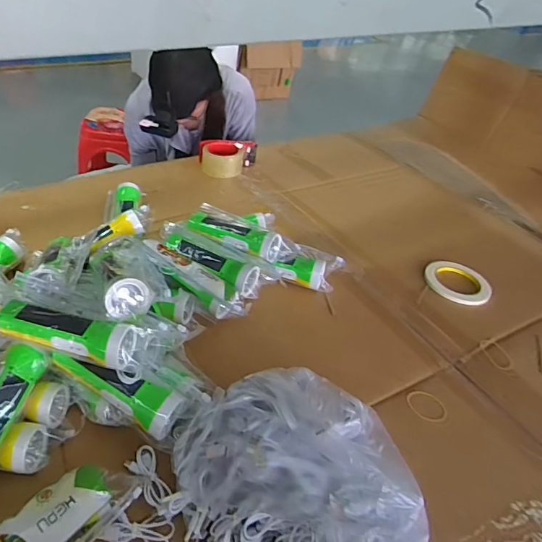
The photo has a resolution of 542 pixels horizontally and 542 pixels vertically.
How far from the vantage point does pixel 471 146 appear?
1.515 meters

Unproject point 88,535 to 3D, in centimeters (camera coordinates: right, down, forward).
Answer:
(-18.4, 26.4, 41.7)

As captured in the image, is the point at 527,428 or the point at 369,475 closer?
the point at 369,475

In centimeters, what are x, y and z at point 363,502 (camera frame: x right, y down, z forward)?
(7.6, 20.5, 41.4)

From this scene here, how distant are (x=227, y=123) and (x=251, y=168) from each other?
315 mm

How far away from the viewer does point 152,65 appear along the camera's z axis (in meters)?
1.070

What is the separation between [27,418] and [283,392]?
0.974ft

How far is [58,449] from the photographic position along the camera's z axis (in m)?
0.491

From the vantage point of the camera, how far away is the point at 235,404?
0.484m

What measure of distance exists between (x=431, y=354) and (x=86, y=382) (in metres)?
0.508

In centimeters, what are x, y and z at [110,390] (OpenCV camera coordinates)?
(-19.1, 14.0, 49.0)

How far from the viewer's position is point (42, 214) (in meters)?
0.856

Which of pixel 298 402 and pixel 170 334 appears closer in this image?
pixel 298 402

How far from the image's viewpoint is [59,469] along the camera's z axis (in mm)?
479

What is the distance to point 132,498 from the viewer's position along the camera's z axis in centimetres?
45.0

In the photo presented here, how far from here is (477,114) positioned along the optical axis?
150.7 centimetres

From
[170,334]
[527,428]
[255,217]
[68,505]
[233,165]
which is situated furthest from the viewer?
[233,165]

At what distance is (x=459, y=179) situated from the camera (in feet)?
4.187

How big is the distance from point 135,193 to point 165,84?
35.8cm

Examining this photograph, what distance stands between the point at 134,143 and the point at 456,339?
1123 millimetres

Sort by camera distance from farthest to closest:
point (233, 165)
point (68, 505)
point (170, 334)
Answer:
point (233, 165) → point (170, 334) → point (68, 505)

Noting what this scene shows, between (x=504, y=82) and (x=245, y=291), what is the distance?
3.994 ft

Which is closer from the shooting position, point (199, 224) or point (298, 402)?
point (298, 402)
